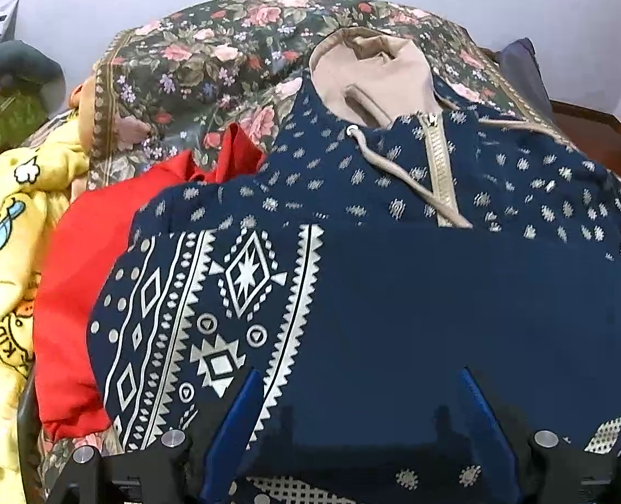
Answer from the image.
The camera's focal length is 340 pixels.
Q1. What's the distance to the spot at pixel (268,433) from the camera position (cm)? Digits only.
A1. 15.5

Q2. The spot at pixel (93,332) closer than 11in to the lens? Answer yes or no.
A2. yes

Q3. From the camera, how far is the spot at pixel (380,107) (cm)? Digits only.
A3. 25.5

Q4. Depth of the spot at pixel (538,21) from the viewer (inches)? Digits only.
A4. 39.6

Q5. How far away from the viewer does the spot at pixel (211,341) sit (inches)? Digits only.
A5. 7.1

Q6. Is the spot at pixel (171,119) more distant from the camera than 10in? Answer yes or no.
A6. yes

